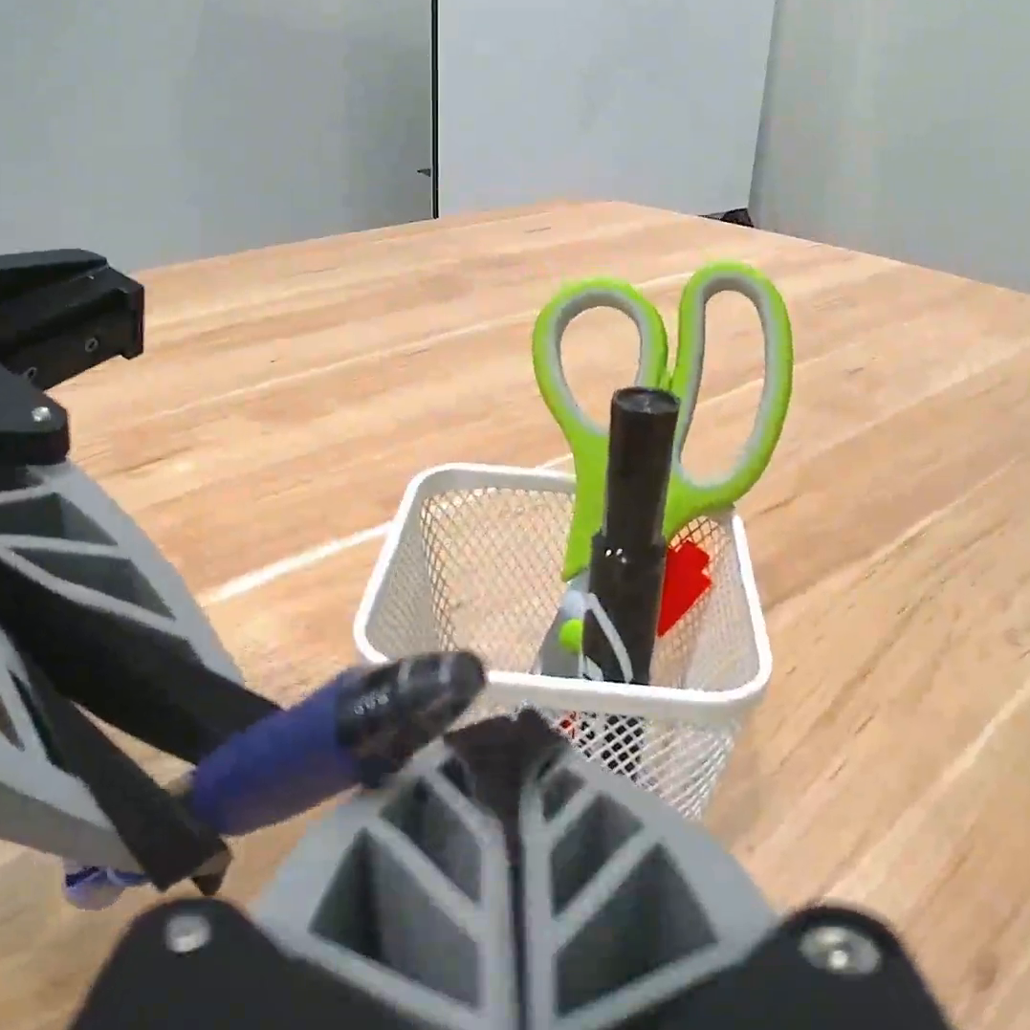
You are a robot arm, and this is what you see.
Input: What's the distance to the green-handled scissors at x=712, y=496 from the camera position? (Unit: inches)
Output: About 10.3 inches.
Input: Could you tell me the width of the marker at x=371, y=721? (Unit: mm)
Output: About 11 millimetres.
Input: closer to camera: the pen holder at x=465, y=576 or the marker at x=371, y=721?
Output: The marker.
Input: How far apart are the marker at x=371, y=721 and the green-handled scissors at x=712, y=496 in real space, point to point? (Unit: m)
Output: About 0.184 metres.
